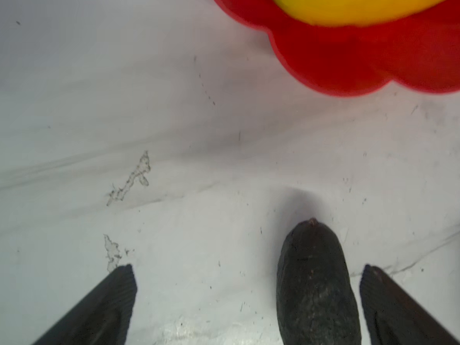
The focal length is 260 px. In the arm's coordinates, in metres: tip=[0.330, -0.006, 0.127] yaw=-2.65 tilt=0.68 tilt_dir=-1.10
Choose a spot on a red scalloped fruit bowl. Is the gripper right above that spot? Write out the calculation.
Red scalloped fruit bowl: pixel (436, 49)
Where the gripper would land: (246, 237)
Error right in the picture ≈ 0.144 m
Error up in the picture ≈ 0.129 m
Picture right, in the arm's axes = (cos(yaw), sin(yaw)) = (cos(-2.65), sin(-2.65)) = (-0.882, -0.472)
Picture up, in the arm's axes = (-sin(yaw), cos(yaw)) = (0.472, -0.882)
Move = error right · picture right + error up · picture up = 0.144 · (-0.882, -0.472) + 0.129 · (0.472, -0.882) = (-0.066, -0.182) m
New position = tip + move = (0.330, -0.006) + (-0.066, -0.182) = (0.264, -0.188) m
Distance to move = √((-0.066)² + (-0.182)²) = 0.194 m
Lined up (within 0.02 m)? 0.194 ≥ 0.02, so no
